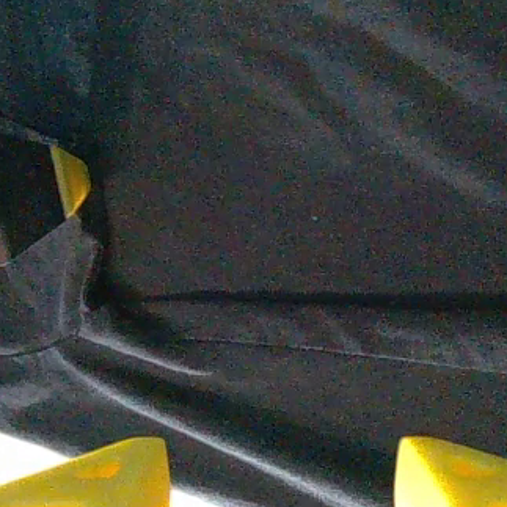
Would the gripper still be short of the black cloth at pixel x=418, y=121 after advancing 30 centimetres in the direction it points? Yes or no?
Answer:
No
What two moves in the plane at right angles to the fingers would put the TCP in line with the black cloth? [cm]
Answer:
5.0 right / 1.3 up
